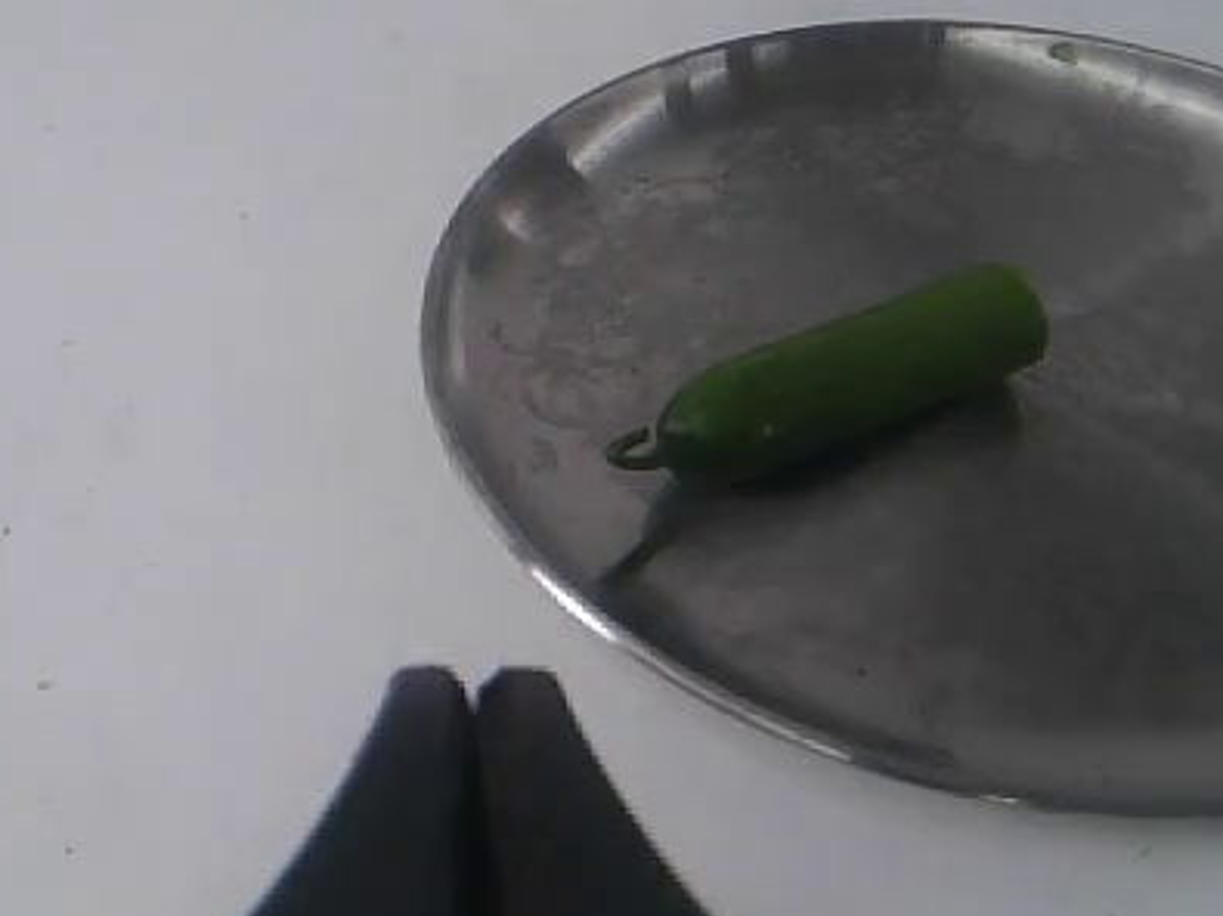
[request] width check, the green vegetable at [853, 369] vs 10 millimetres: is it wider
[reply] Yes
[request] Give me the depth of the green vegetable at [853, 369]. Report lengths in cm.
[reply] About 30.8 centimetres
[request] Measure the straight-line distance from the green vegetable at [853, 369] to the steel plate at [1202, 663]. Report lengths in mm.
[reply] About 82 millimetres
